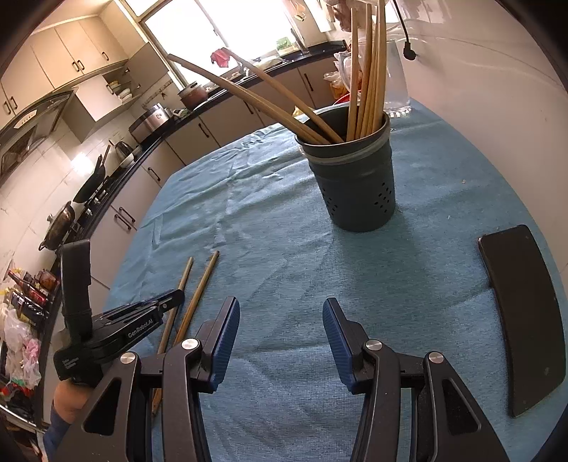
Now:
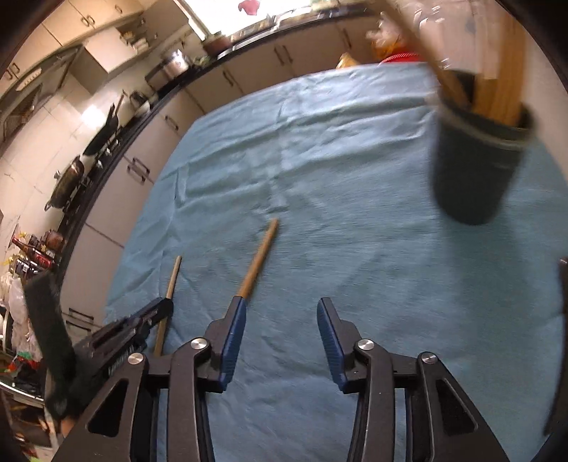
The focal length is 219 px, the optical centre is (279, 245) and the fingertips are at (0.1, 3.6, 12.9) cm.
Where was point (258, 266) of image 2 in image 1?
[203, 285]
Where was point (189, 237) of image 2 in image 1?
[161, 271]
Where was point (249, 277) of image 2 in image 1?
[197, 293]
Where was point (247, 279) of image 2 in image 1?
[195, 295]
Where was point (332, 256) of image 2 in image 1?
[252, 272]
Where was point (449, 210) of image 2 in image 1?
[339, 224]
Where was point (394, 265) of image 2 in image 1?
[294, 272]
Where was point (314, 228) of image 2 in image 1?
[241, 254]
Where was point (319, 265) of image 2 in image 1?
[243, 279]
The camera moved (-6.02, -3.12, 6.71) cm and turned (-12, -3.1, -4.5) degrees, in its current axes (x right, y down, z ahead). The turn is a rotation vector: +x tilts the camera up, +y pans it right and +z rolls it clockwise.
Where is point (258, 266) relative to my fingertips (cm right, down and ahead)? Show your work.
Match in image 1: (203, 285)
Lens distortion: too large to triangulate
Depth by eye ≈ 19.2 cm
Right of the camera = (x - centre x) · depth / focal length = (258 - 279) · 19.2 / 219 = -1.8 cm
Down from the camera = (y - centre y) · depth / focal length = (266 - 245) · 19.2 / 219 = 1.8 cm
Offset = (right, down, depth) - fingertips = (-1.8, 1.8, 19.2) - (0.1, 3.6, 12.9) = (-1.9, -1.8, 6.3) cm
Between the fingers? no
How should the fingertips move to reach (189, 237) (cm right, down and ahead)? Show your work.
Match in image 1: (161, 271)
Lens distortion: too large to triangulate
Depth by eye ≈ 25.7 cm
Right of the camera ≈ -11.4 cm
Down from the camera ≈ -1.0 cm
Offset = (right, down, depth) - fingertips = (-11.4, -1.0, 25.7) - (0.1, 3.6, 12.9) = (-11.5, -4.6, 12.8) cm
Between the fingers? no
